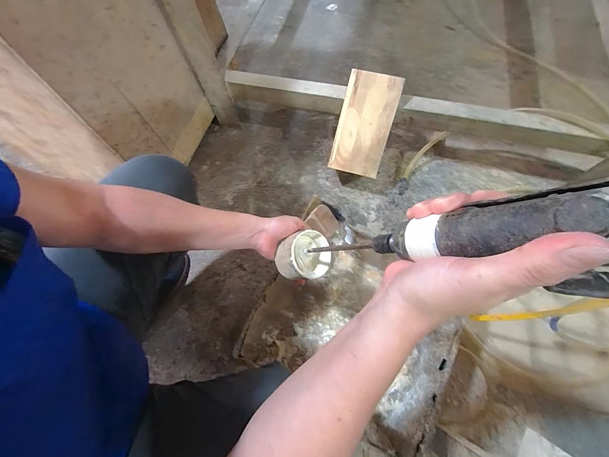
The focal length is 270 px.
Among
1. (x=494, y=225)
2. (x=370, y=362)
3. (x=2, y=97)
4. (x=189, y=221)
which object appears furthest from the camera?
(x=2, y=97)

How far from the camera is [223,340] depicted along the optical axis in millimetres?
625

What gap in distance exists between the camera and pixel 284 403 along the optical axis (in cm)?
21.9

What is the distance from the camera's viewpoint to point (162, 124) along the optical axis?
2.155 feet

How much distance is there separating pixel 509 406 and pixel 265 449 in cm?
58.9

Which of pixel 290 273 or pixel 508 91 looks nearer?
pixel 290 273

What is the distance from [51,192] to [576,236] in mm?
388

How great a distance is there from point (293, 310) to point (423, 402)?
304 millimetres

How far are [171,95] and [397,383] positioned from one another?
32.86 inches

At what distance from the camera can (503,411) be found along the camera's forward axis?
0.537 meters

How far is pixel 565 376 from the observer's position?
55.4cm

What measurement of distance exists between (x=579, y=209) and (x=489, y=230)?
4.0 centimetres

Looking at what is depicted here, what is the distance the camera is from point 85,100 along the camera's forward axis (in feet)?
1.525

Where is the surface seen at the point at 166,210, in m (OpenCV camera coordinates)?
(-0.183, -0.024, 0.353)

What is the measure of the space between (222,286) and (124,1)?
617mm

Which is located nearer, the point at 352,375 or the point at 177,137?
the point at 352,375

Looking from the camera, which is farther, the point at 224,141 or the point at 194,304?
the point at 224,141

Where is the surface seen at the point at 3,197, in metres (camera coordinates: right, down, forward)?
(-0.238, -0.025, 0.210)

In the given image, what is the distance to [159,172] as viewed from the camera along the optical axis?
0.406 m

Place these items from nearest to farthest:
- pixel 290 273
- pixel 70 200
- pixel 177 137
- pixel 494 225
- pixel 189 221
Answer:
pixel 494 225, pixel 70 200, pixel 189 221, pixel 290 273, pixel 177 137

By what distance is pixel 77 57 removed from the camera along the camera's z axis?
0.449m

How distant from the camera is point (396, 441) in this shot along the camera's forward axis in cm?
46.4

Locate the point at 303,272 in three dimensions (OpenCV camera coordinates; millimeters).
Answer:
(-2, 69, 415)
